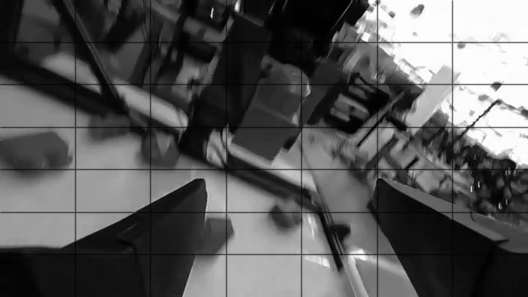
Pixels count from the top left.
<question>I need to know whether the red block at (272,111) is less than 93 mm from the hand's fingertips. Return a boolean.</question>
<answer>True</answer>
